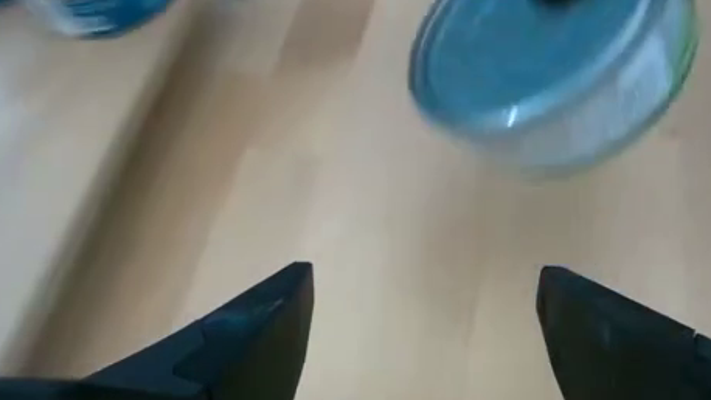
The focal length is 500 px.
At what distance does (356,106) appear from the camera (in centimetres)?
27.7

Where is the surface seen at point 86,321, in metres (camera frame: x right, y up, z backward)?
(-0.126, -0.057, -0.239)

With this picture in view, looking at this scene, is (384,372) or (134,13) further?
(134,13)

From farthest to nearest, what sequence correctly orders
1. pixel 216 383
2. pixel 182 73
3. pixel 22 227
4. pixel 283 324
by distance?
pixel 182 73
pixel 22 227
pixel 283 324
pixel 216 383

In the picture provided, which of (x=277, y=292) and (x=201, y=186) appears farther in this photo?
(x=201, y=186)

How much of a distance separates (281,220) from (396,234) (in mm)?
57

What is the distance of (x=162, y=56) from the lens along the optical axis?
0.25m

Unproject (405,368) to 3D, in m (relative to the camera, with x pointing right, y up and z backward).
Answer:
(0.022, -0.073, -0.217)

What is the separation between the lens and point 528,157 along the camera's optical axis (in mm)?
149

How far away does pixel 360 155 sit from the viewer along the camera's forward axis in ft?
0.86

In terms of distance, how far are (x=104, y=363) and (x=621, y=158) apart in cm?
26.7

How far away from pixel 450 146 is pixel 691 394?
8.21 inches

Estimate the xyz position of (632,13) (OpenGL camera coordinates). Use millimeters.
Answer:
(75, 51, -133)

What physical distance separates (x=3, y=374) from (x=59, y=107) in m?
0.12

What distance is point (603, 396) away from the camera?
0.257ft

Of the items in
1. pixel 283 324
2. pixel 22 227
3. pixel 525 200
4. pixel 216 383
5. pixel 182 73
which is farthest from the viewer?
pixel 182 73

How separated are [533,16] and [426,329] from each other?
0.14 metres

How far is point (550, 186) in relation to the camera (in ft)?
0.81

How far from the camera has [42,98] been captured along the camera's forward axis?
24.4 centimetres

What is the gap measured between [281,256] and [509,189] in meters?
0.12

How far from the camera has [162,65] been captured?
0.828 feet

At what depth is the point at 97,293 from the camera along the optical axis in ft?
0.80
